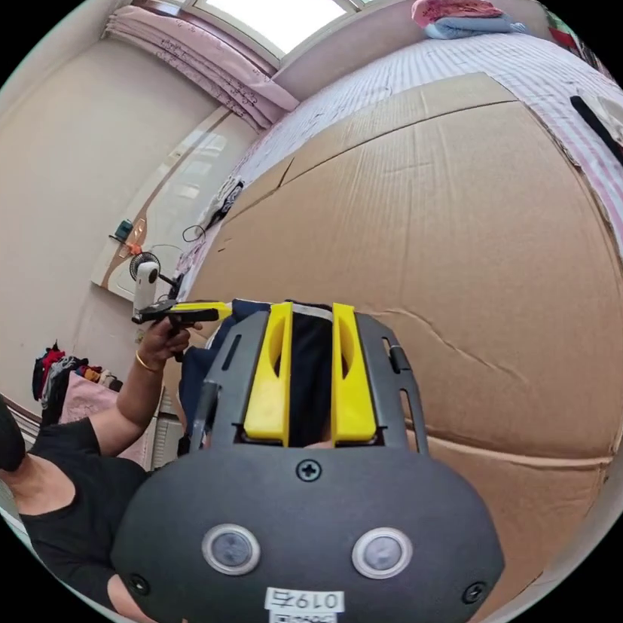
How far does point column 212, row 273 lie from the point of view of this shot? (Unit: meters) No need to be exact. 0.78 meters
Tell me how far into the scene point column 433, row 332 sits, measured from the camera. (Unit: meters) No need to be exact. 0.19 meters
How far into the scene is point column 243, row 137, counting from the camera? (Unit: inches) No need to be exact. 70 inches
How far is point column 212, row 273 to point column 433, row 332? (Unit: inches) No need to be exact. 32 inches
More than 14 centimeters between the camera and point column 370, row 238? yep
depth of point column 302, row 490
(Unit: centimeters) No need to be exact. 4 centimeters
